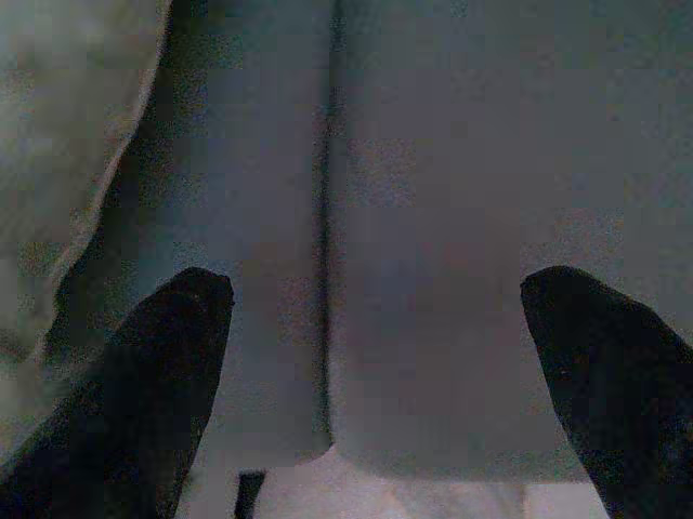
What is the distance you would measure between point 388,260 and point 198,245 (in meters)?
0.063

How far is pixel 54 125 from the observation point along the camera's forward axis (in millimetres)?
112

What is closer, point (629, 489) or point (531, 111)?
point (629, 489)

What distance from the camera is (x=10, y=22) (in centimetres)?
10.9

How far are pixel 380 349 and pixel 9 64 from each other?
13.1 cm

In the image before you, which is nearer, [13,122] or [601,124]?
[13,122]

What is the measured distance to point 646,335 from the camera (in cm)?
6.7

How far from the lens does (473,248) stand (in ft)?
0.482

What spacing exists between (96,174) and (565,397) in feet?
0.431

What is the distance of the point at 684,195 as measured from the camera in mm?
144

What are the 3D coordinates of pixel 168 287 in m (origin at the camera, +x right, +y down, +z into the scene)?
(-0.033, 0.006, 0.081)

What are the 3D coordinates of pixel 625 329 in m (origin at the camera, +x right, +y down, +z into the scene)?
(0.044, 0.012, 0.069)

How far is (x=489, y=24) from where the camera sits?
16.1cm

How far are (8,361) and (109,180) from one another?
5.8cm

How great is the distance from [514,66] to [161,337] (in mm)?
150

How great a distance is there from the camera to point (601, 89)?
0.505 feet

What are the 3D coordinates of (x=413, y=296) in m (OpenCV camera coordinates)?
(0.023, 0.015, 0.148)

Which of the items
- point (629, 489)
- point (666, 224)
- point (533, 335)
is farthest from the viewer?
point (666, 224)

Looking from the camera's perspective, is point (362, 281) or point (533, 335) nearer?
point (533, 335)

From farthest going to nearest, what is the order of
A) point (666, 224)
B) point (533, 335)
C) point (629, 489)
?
point (666, 224), point (533, 335), point (629, 489)

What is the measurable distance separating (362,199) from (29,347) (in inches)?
4.10

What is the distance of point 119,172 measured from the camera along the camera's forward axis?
0.140 m

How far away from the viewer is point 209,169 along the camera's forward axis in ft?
0.484
